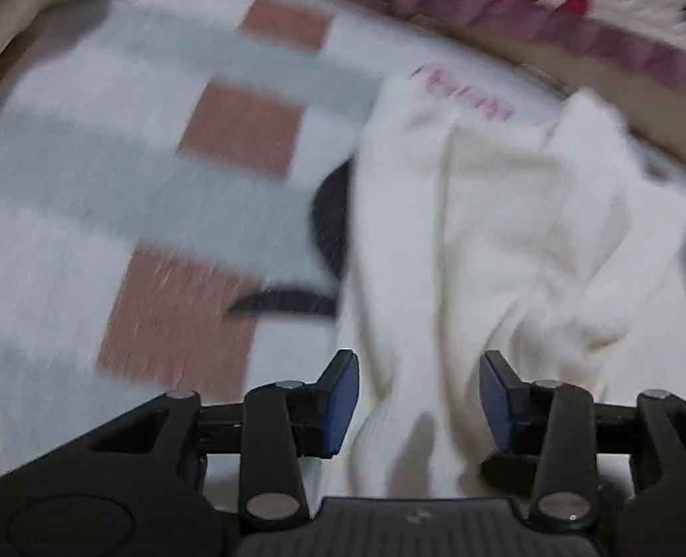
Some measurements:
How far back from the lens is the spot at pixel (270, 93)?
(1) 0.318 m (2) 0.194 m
1
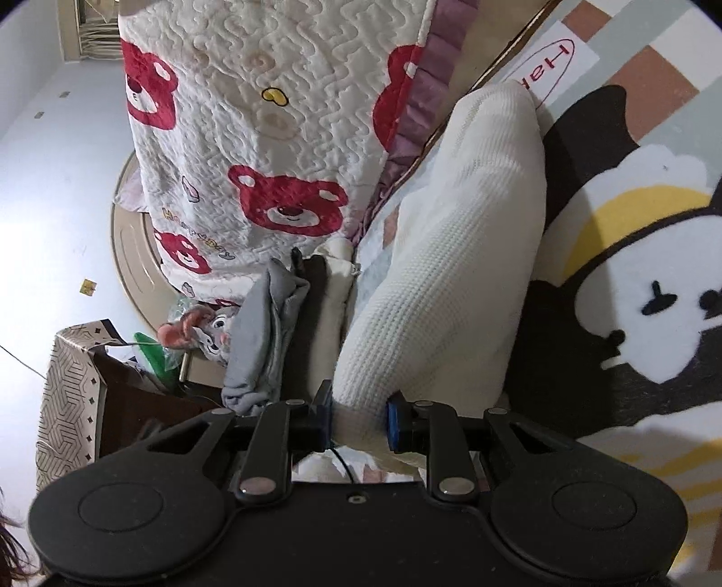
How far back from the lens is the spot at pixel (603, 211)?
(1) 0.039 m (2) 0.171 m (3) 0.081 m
2
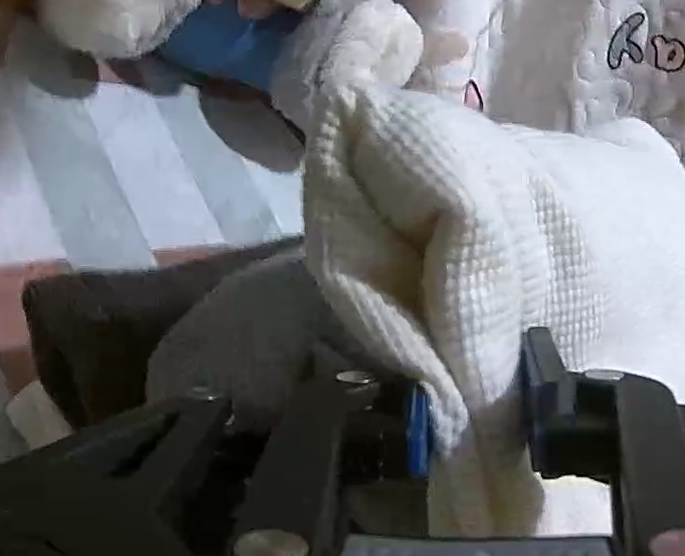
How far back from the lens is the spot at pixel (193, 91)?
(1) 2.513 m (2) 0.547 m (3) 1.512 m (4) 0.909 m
2
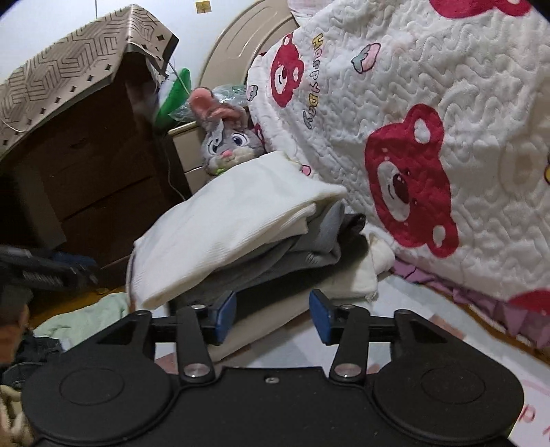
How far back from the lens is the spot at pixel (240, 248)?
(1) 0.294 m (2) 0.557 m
1
